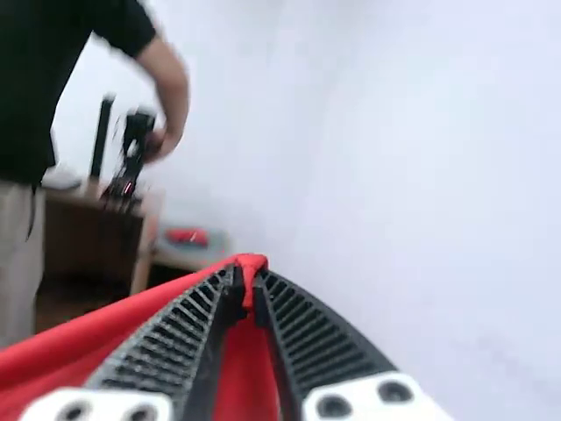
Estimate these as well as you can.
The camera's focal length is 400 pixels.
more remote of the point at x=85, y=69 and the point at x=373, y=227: point at x=85, y=69
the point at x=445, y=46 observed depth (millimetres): 860
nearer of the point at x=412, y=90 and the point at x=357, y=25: point at x=412, y=90
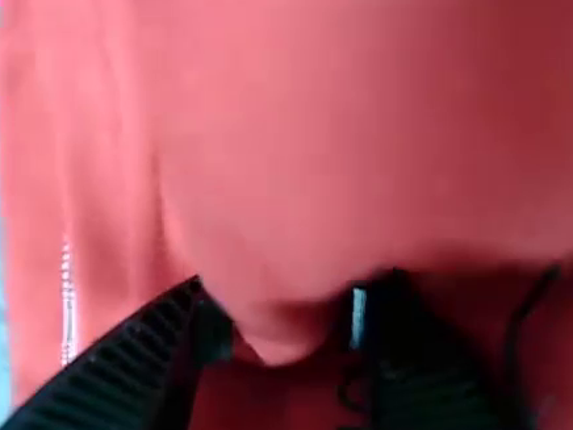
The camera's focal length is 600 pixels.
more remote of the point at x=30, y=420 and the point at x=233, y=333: point at x=233, y=333
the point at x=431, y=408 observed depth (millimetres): 89
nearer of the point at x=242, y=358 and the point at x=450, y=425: point at x=450, y=425
